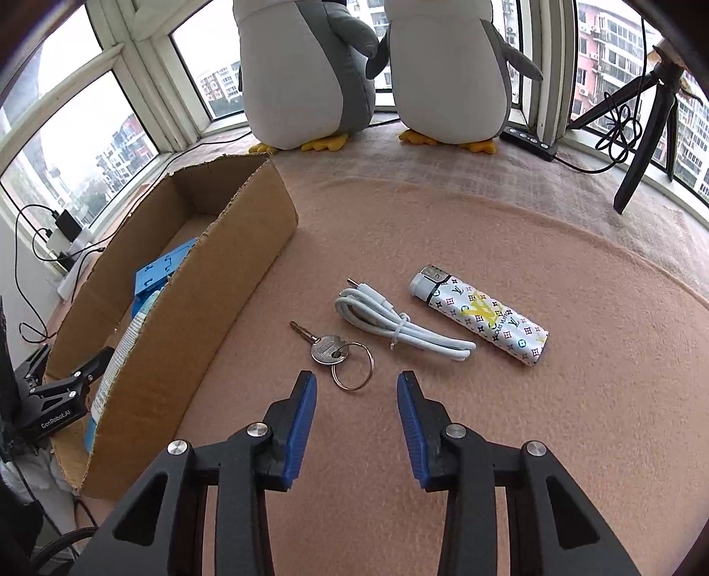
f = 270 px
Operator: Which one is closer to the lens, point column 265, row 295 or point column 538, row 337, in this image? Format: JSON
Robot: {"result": "point column 538, row 337"}
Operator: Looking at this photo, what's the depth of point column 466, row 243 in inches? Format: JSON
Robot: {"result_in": 6.6}
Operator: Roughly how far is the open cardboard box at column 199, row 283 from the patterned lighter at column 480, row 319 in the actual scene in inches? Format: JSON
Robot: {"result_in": 5.9}
